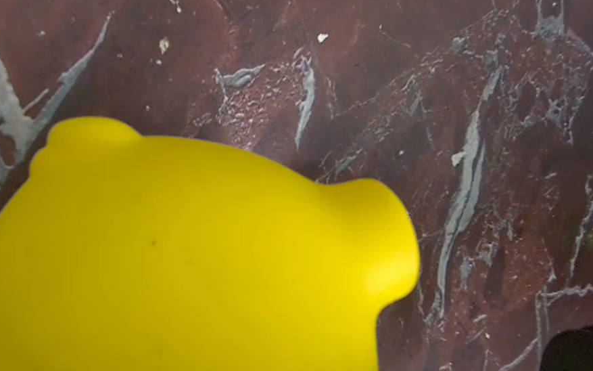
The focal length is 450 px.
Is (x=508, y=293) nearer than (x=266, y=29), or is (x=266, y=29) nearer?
(x=266, y=29)

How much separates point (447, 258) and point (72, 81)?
206 mm

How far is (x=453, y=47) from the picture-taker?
0.26 m

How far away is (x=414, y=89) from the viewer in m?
0.24

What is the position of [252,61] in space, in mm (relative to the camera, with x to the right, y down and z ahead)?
(-20, -48, 189)

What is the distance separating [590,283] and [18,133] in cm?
35.1

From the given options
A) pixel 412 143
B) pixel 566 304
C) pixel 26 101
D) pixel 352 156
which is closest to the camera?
pixel 26 101

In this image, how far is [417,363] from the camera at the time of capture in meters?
0.26

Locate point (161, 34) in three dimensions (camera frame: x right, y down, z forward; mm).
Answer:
(-51, -54, 164)

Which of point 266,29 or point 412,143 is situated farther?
point 412,143

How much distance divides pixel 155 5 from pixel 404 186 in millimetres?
145

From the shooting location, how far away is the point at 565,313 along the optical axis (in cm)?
33.1

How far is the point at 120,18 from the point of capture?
0.15 metres

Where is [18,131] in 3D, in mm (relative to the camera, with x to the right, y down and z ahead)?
(-93, -17, 135)

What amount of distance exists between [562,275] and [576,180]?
0.182 feet

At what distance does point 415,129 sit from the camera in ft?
0.81

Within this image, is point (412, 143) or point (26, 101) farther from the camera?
point (412, 143)

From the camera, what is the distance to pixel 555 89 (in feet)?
1.03

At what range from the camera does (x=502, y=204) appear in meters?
0.29

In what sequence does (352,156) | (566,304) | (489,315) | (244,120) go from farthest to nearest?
(566,304)
(489,315)
(352,156)
(244,120)

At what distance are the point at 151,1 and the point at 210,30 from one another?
1.01 inches

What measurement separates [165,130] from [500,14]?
20.3 cm

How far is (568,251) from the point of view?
32.9 cm
